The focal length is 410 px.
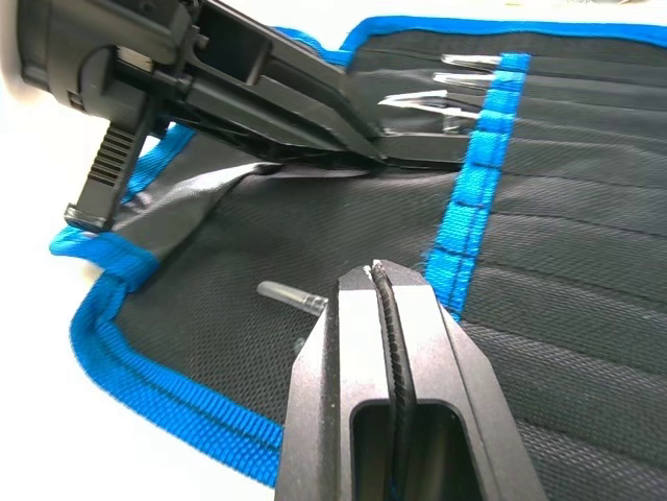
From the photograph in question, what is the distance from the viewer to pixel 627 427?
87 mm

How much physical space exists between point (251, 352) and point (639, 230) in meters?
0.119

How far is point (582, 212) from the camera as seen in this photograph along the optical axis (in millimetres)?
127

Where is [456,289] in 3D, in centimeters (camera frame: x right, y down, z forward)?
(3.4, 1.2, 11.4)

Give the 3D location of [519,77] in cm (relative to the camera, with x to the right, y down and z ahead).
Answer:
(8.9, -8.2, 19.5)

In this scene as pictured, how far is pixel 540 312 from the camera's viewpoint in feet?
0.349

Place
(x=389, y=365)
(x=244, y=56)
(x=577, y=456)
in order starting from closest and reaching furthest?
(x=389, y=365) → (x=577, y=456) → (x=244, y=56)

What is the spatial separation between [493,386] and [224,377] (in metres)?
0.078

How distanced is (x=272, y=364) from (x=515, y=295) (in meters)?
0.069

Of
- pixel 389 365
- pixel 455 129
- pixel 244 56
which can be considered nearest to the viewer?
pixel 389 365

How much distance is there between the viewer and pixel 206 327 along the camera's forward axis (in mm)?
126

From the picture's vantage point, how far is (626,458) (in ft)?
0.275

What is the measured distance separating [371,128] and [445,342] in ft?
0.318

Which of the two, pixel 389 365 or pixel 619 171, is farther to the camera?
pixel 619 171

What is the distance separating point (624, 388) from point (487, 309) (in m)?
0.034

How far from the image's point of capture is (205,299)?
13.5cm

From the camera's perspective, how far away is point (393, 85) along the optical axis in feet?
0.653

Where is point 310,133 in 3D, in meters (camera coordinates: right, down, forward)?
(-0.008, -0.038, 0.137)

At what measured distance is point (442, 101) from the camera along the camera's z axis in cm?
17.9

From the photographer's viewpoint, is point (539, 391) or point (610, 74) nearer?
point (539, 391)

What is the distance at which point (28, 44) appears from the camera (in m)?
0.104

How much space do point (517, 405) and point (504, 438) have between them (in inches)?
1.74

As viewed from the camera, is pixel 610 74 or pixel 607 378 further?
pixel 610 74
